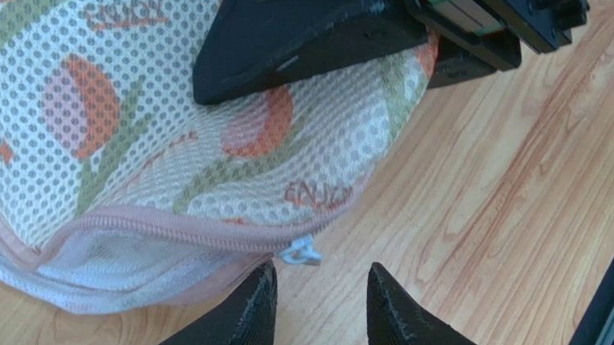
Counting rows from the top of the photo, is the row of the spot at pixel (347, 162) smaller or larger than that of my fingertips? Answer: Smaller.
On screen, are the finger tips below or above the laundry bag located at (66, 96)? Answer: Below.
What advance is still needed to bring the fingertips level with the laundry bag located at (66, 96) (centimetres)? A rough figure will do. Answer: 4 centimetres.
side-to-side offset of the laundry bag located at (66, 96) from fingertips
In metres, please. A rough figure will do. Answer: Left: 0.08 metres.
